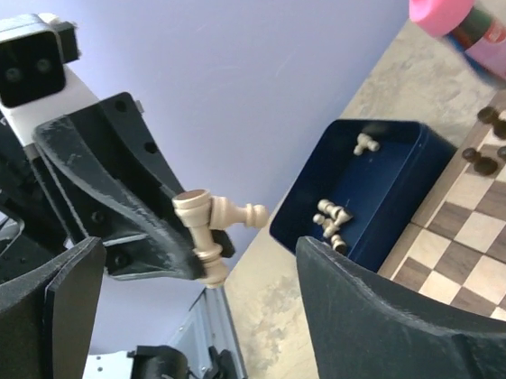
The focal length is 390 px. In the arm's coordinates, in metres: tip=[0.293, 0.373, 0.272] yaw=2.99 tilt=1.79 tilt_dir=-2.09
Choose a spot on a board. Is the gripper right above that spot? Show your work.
Board: pixel (484, 254)
Spot straight below the gripper: below the picture
Offset right in the picture ≈ 0.043 m
Offset up in the picture ≈ 0.117 m
Picture right, in the arm's axes = (cos(yaw), sin(yaw)) = (cos(2.99), sin(2.99)) = (-0.989, 0.151)
Picture up, in the arm's axes = (-sin(yaw), cos(yaw)) = (-0.151, -0.989)
Move = offset right * picture right + offset up * picture up = 0.043 * (-0.989, 0.151) + 0.117 * (-0.151, -0.989) = (-0.060, -0.109) m
Goal = tip + move = (0.293, 0.373) + (-0.060, -0.109) = (0.233, 0.264) m
Distance to move = sqrt((-0.060)^2 + (-0.109)^2) = 0.124 m
Lined up (within 0.02 m)? 0.124 >= 0.02, so no
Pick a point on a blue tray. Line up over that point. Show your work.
Blue tray: pixel (408, 161)
Spot straight below the gripper: below the picture
Offset right in the picture ≈ 0.062 m
Offset up in the picture ≈ 0.214 m
Picture right, in the arm's axes = (cos(yaw), sin(yaw)) = (cos(2.99), sin(2.99)) = (-0.989, 0.151)
Picture up, in the arm's axes = (-sin(yaw), cos(yaw)) = (-0.151, -0.989)
Move = offset right * picture right + offset up * picture up = 0.062 * (-0.989, 0.151) + 0.214 * (-0.151, -0.989) = (-0.094, -0.202) m
Goal = tip + move = (0.293, 0.373) + (-0.094, -0.202) = (0.199, 0.171) m
Distance to move = sqrt((-0.094)^2 + (-0.202)^2) = 0.223 m
Lined up before the move (within 0.02 m)? 0.223 >= 0.02, so no
